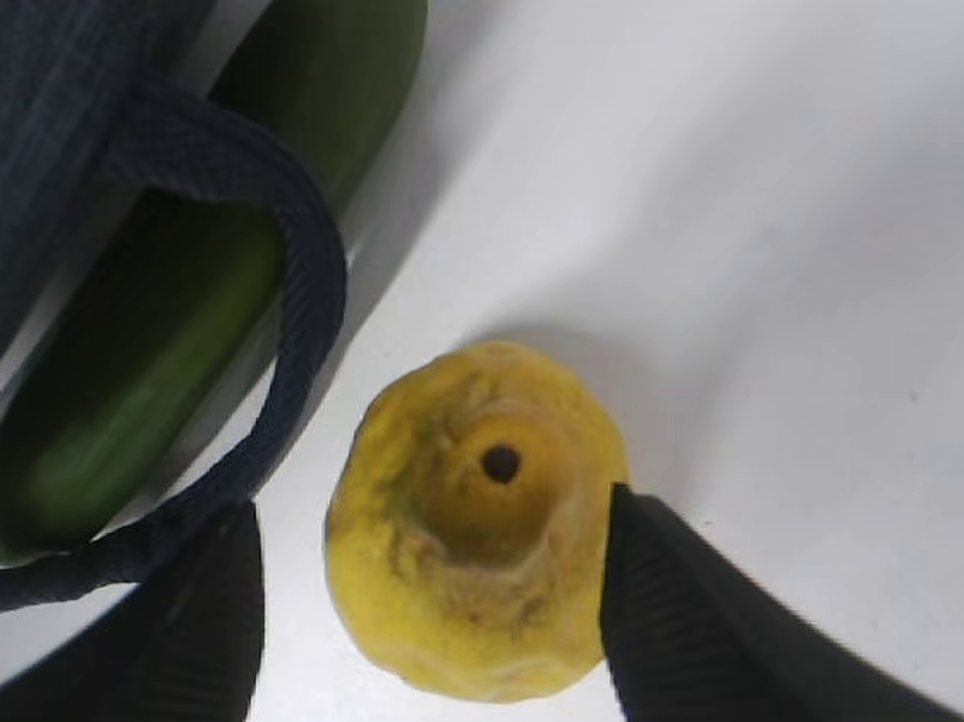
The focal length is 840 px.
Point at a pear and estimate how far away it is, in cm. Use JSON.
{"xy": [475, 518], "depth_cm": 15.2}
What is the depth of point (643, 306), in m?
0.213
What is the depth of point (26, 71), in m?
0.130
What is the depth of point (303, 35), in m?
0.189
